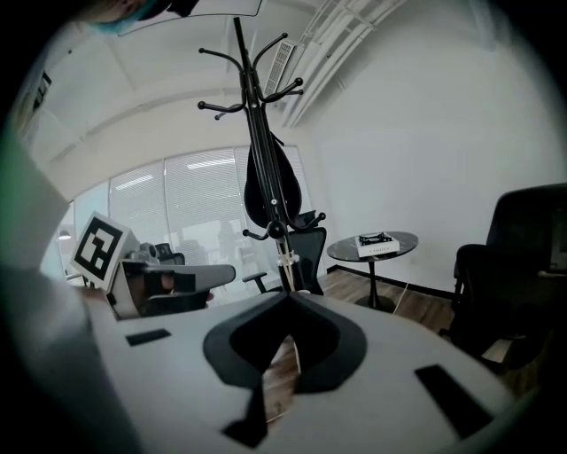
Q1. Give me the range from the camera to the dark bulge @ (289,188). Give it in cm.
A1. The dark bulge @ (289,188) is at a depth of 31.5 cm.

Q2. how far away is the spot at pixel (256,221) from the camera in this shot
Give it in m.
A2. Seen from the camera, the spot at pixel (256,221) lies at a depth of 0.299 m.

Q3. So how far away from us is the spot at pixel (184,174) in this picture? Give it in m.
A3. In this image, the depth of the spot at pixel (184,174) is roughly 1.538 m.

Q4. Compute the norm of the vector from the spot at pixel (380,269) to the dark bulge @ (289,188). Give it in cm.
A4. Measured point to point, the spot at pixel (380,269) and the dark bulge @ (289,188) are 184.8 cm apart.

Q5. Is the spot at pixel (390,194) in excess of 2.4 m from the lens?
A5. No.

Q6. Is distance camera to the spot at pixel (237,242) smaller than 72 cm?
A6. No.

